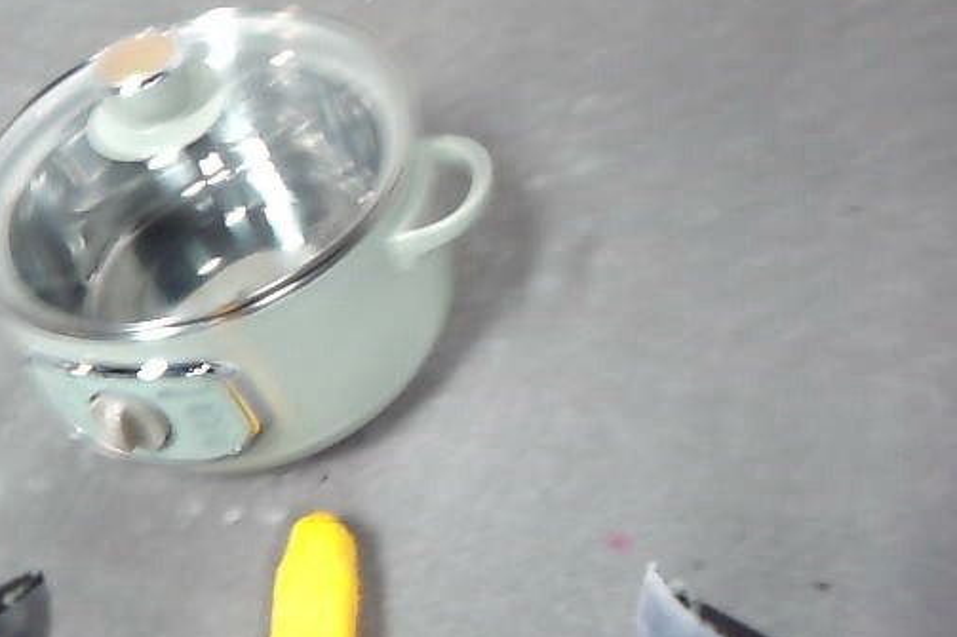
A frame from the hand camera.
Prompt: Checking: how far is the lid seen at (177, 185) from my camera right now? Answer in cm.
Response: Around 52.9cm.

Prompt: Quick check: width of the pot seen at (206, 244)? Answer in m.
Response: Maybe 0.234m.

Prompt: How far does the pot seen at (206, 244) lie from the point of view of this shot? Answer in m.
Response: The depth is 0.558m.

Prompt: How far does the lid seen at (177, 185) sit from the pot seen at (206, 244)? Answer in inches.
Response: That's roughly 1.7in.

